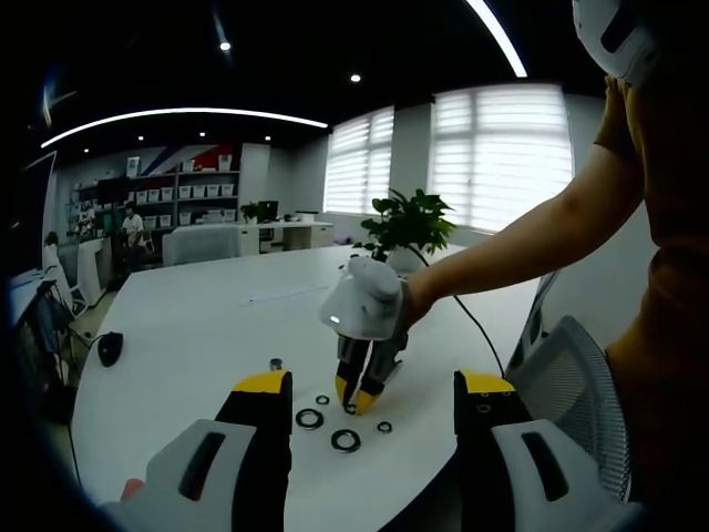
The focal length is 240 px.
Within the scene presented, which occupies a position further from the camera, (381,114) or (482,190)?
(381,114)

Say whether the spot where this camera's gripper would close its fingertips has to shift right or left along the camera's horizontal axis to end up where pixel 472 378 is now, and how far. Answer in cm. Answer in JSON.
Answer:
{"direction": "right", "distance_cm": 4.7}

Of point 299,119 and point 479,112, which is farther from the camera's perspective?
point 299,119

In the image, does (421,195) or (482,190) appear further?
(482,190)

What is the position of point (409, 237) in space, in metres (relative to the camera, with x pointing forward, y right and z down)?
(0.982, 0.185, -0.146)

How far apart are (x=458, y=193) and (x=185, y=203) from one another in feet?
15.510

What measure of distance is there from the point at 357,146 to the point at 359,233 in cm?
156.9

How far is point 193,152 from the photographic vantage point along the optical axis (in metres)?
3.427

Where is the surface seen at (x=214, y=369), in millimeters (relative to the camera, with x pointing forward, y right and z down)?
(308, -254, 163)

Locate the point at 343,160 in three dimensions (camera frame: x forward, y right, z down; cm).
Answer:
(397.9, -40.6, -206.9)

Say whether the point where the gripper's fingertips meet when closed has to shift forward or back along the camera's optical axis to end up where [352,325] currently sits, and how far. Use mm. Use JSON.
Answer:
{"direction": "forward", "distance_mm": 87}

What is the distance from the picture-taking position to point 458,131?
2.278 m

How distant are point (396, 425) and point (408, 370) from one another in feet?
0.412

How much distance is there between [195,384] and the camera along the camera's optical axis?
26.2 cm

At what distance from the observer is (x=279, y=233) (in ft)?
10.979

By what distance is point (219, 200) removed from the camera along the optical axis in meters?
4.010

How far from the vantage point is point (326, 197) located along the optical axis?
4.479 metres

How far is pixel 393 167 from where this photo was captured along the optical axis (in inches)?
120.09

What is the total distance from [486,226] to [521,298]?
172.8 centimetres

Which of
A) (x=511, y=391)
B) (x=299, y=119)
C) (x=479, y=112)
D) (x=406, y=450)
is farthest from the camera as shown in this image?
(x=299, y=119)

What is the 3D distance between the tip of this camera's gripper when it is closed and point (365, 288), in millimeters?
94

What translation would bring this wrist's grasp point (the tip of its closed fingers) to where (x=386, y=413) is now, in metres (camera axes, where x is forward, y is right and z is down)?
(0.161, 0.024, 0.134)

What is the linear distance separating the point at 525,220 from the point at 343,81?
3.934m

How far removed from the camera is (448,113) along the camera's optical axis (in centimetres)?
231.5

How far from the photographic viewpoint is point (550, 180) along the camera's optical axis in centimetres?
161.1

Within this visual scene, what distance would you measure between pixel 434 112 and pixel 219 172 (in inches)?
164.82

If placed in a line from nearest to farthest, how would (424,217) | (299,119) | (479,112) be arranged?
(424,217), (479,112), (299,119)
